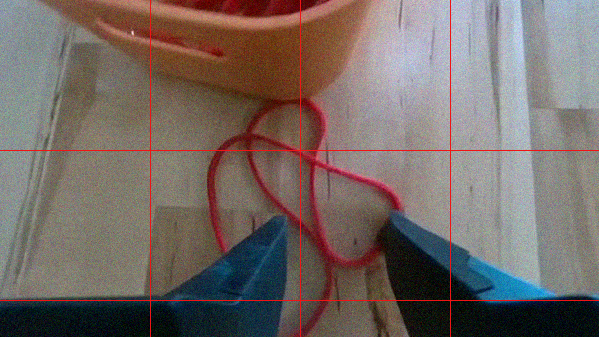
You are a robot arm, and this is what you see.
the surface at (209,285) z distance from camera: 2.4 in.
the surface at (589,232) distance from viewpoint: 4.1 in.
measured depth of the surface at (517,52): 4.6 in.
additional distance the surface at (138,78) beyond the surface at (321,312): 0.8 in.
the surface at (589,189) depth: 4.2 in.
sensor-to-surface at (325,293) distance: 4.2 in.
